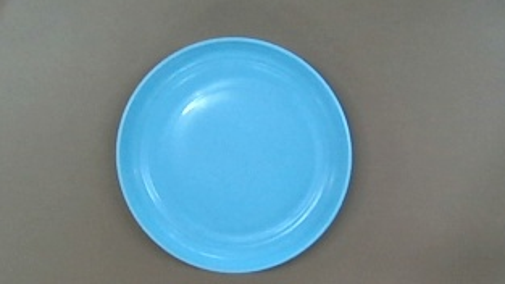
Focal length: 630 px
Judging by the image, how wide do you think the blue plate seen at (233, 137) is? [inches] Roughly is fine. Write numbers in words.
eight inches

